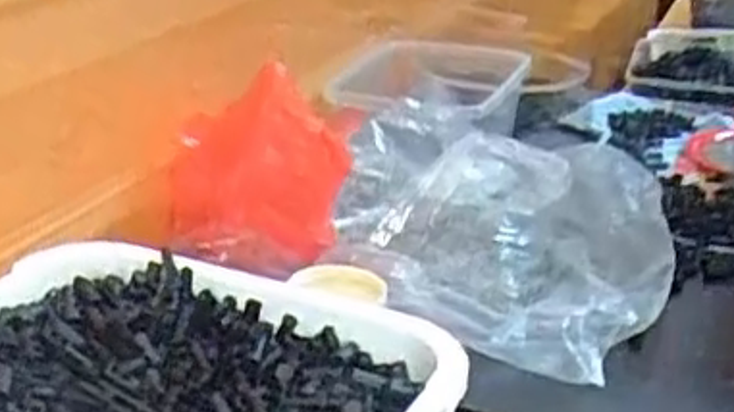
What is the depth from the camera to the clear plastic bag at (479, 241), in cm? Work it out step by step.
Edges: (334, 207), (671, 285)
Physical size parallel to the image plane ≈ 26.4 cm
Size in pixels = √((671 - 334)² + (285 - 207)²) = 346 px
Focal length ≈ 1070 px
Depth = focal length × physical size / size in pixels = 1070 × 26.4 / 346 = 81.6 cm
